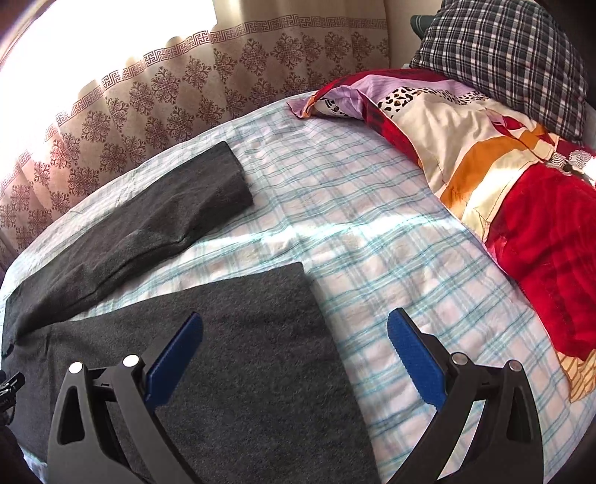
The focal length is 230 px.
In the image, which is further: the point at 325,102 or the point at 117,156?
the point at 117,156

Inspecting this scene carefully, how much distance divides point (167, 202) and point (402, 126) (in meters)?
0.313

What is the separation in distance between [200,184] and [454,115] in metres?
0.370

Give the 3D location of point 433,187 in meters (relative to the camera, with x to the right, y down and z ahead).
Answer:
(0.143, -0.060, 0.202)

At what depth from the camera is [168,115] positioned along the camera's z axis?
59.0 centimetres

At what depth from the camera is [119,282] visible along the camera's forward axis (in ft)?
0.739

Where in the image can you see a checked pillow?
(514, 52)

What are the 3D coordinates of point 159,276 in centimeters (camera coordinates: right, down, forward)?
(-15.4, 3.5, 22.5)

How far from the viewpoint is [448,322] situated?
0.445 feet

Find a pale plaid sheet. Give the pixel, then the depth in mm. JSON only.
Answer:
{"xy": [365, 231], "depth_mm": 208}

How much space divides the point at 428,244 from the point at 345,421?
0.517 ft

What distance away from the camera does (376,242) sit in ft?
0.647

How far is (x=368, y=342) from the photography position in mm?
147

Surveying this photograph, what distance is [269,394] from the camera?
12.9 cm

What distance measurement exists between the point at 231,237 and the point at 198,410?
173 mm

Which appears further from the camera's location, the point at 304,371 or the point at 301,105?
the point at 301,105

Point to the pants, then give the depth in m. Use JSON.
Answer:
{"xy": [231, 335], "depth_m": 0.159}

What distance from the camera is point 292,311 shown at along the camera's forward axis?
0.518ft

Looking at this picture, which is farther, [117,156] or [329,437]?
[117,156]

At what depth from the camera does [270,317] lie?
0.159 meters
